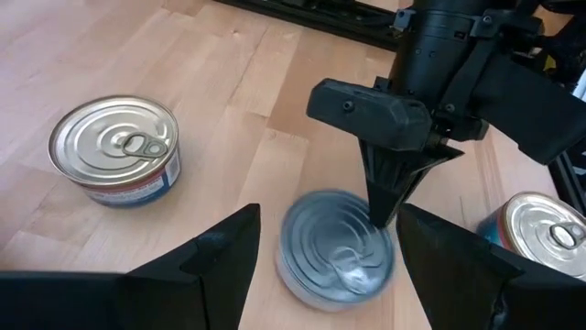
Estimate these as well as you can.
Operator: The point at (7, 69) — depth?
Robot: Roughly 289 mm.
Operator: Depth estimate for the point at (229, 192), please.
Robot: Roughly 258 mm.
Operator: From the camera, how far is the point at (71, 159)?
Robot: Roughly 200 mm.
